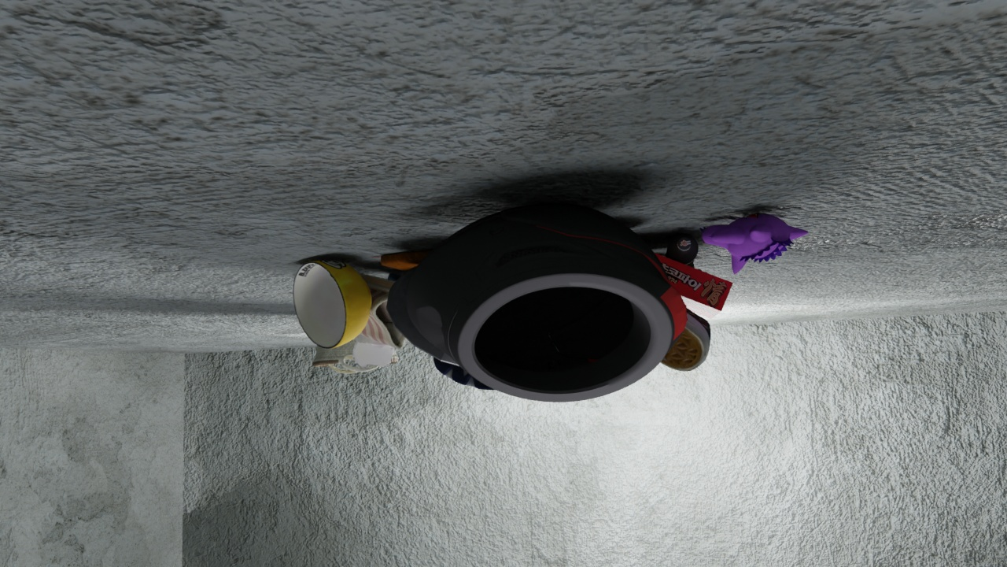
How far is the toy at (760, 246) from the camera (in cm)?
77.1
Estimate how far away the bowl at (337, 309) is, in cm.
96.0
